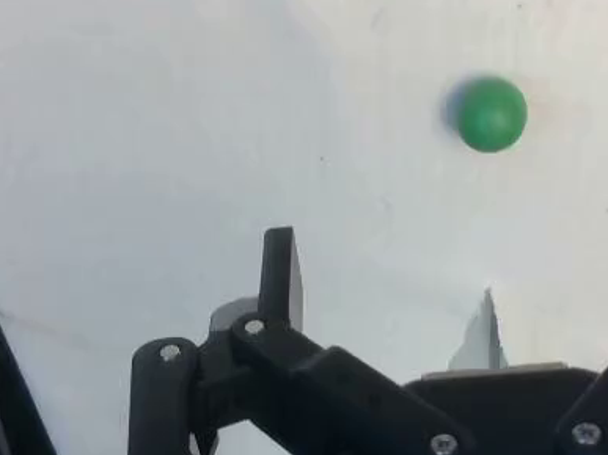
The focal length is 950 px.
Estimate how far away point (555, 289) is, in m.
0.70
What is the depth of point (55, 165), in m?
0.63
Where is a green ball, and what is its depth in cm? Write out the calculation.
Location: (494, 107)
Opposite edges: (492, 77), (492, 151)
Span in the image = 151 − 77 = 74 px
Physical span ≈ 4.2 cm
Depth = focal length × physical span / span in the image = 950 × 4.2 / 74 = 53.9 cm
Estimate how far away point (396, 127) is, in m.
0.60
